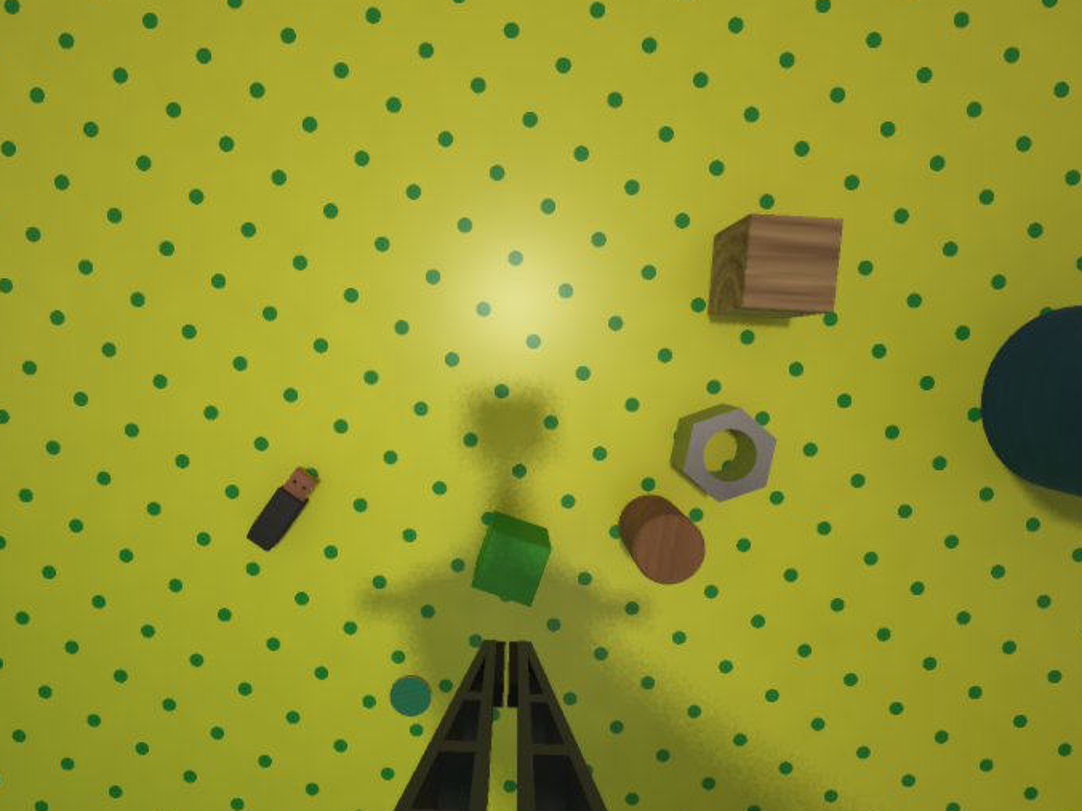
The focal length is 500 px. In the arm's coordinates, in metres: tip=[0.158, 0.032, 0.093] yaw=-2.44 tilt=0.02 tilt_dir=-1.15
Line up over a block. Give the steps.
Block: pixel (511, 559)
Going straight down, the gripper lands at: (509, 539)
Error right in the image ≈ 0.001 m
Error up in the image ≈ -0.009 m
Image right, in the arm's axes = (cos(yaw), sin(yaw)) = (cos(-2.44), sin(-2.44)) = (-0.764, -0.645)
Image up, in the arm's axes = (-sin(yaw), cos(yaw)) = (0.645, -0.764)
Move = error right × image right + error up × image up = 0.001 × (-0.764, -0.645) + (-0.009) × (0.645, -0.764) = (-0.007, 0.006) m
New position = tip + move = (0.158, 0.032) + (-0.007, 0.006) = (0.151, 0.038) m
Distance to move = √((-0.007)² + 0.006²) = 0.009 m
Already lined up (within 0.02 m)? 0.009 < 0.02, so yes
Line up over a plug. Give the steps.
Plug: pixel (282, 509)
Going straight down, the gripper lands at: (509, 539)
Error right in the image ≈ -0.110 m
Error up in the image ≈ 0.004 m
Image right, in the arm's axes = (cos(yaw), sin(yaw)) = (cos(-2.44), sin(-2.44)) = (-0.764, -0.645)
Image up, in the arm's axes = (-sin(yaw), cos(yaw)) = (0.645, -0.764)
Move = error right × image right + error up × image up = -0.110 × (-0.764, -0.645) + 0.004 × (0.645, -0.764) = (0.087, 0.068) m
New position = tip + move = (0.158, 0.032) + (0.087, 0.068) = (0.245, 0.100) m
Distance to move = √(0.087² + 0.068²) = 0.110 m
Already lined up (within 0.02 m)? 0.110 ≥ 0.02, so no
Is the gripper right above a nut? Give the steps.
Nut: pixel (743, 463)
Going straight down, the gripper lands at: (509, 539)
Error right in the image ≈ 0.109 m
Error up in the image ≈ 0.033 m
Image right, in the arm's axes = (cos(yaw), sin(yaw)) = (cos(-2.44), sin(-2.44)) = (-0.764, -0.645)
Image up, in the arm's axes = (-sin(yaw), cos(yaw)) = (0.645, -0.764)
Move = error right × image right + error up × image up = 0.109 × (-0.764, -0.645) + 0.033 × (0.645, -0.764) = (-0.062, -0.096) m
New position = tip + move = (0.158, 0.032) + (-0.062, -0.096) = (0.096, -0.064) m
Distance to move = √((-0.062)² + (-0.096)²) = 0.114 m
Lined up (within 0.02 m)? 0.114 ≥ 0.02, so no
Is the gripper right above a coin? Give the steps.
Coin: pixel (410, 695)
Going straight down, the gripper lands at: (509, 539)
Error right in the image ≈ -0.048 m
Error up in the image ≈ -0.093 m
Image right, in the arm's axes = (cos(yaw), sin(yaw)) = (cos(-2.44), sin(-2.44)) = (-0.764, -0.645)
Image up, in the arm's axes = (-sin(yaw), cos(yaw)) = (0.645, -0.764)
Move = error right × image right + error up × image up = -0.048 × (-0.764, -0.645) + (-0.093) × (0.645, -0.764) = (-0.023, 0.102) m
New position = tip + move = (0.158, 0.032) + (-0.023, 0.102) = (0.135, 0.134) m
Distance to move = √((-0.023)² + 0.102²) = 0.105 m
Lined up (within 0.02 m)? 0.105 ≥ 0.02, so no
